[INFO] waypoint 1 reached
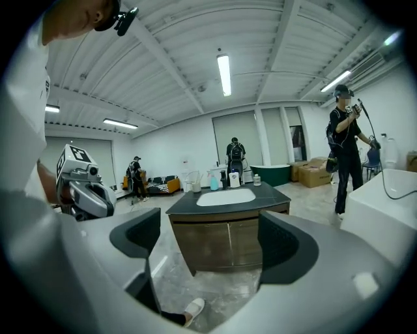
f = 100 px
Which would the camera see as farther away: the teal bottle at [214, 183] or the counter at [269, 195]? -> The teal bottle is farther.
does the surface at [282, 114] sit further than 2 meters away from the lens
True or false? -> true
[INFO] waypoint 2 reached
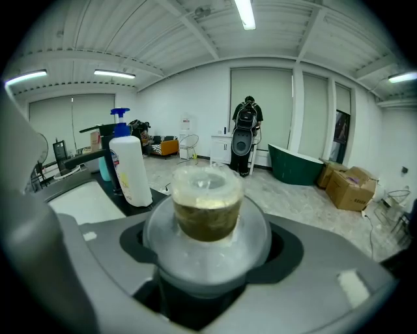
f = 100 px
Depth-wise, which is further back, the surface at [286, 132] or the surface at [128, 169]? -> The surface at [286, 132], I'd say.
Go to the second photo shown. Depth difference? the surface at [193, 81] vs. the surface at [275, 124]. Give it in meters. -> Just about 0.36 meters.
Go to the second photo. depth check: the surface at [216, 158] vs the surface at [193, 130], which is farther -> The surface at [193, 130] is farther.
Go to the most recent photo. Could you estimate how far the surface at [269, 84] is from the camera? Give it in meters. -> 1.80 meters, roughly.
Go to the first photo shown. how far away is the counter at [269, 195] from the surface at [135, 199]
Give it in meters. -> 4.39 meters
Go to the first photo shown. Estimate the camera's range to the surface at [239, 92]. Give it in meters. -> Close to 2.57 meters.
